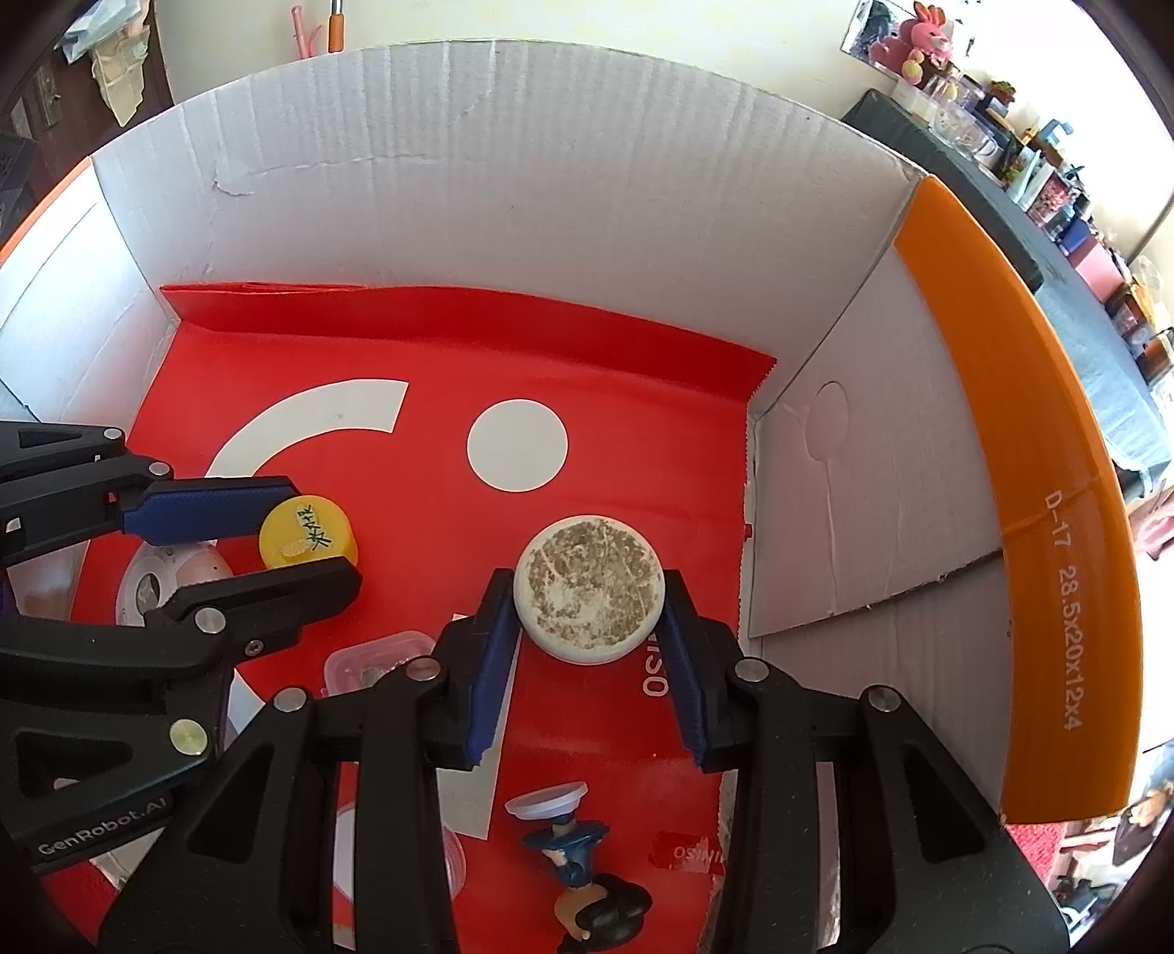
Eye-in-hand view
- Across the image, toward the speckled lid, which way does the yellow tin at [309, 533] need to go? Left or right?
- Right.
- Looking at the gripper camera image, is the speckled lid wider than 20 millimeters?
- Yes.
